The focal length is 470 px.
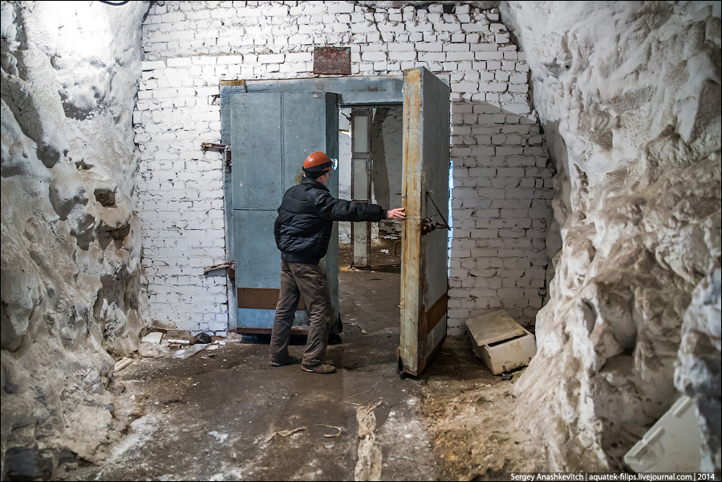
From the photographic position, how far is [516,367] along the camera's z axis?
11.6ft

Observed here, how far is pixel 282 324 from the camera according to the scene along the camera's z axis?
12.3ft

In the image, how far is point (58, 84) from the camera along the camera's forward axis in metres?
3.29

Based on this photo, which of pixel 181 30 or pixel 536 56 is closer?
pixel 536 56

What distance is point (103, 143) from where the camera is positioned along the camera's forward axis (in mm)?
3812

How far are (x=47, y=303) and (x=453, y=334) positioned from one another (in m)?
3.16

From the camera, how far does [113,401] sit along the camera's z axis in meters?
3.09

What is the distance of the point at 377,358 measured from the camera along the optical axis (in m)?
3.91

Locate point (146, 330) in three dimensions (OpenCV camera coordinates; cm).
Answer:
(-202, 84, 439)

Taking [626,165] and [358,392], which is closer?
[626,165]

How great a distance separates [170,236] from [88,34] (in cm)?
174

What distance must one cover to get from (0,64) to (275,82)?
1.96 meters

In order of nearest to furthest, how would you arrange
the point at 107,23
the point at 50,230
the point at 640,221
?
1. the point at 640,221
2. the point at 50,230
3. the point at 107,23

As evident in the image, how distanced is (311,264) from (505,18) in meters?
2.59

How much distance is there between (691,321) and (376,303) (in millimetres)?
4042

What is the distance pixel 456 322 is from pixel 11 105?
3.68 m

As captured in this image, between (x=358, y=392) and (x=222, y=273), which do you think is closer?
(x=358, y=392)

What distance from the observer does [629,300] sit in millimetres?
2150

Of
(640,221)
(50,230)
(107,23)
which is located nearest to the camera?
(640,221)

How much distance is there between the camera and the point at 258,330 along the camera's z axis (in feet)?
14.0

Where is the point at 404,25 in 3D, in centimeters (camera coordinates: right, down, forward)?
(38, -185, 402)

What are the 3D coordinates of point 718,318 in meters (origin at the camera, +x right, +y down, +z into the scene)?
(1.32, 0.29, 1.72)

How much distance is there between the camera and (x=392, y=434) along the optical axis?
2.76 meters
